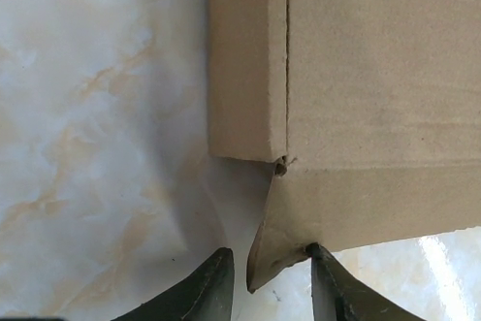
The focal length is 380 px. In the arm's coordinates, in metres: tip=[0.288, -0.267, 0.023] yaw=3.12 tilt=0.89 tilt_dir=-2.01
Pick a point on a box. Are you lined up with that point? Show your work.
Box: at (405, 100)
Spot straight below the gripper: (270, 255)
Gap right in the picture ≈ 0.026 m
Gap up in the picture ≈ 0.055 m
Picture right, in the arm's axes = (cos(yaw), sin(yaw)) = (cos(3.12), sin(3.12)) = (-1.000, 0.022)
Picture up, in the arm's axes = (-sin(yaw), cos(yaw)) = (-0.022, -1.000)
Move = gap right × picture right + gap up × picture up = 0.026 × (-1.000, 0.022) + 0.055 × (-0.022, -1.000) = (-0.027, -0.054) m
Goal = tip + move = (0.288, -0.267) + (-0.027, -0.054) = (0.261, -0.321) m
Distance to move = √((-0.027)² + (-0.054)²) = 0.060 m
Lined up (within 0.02 m)? 0.060 ≥ 0.02, so no
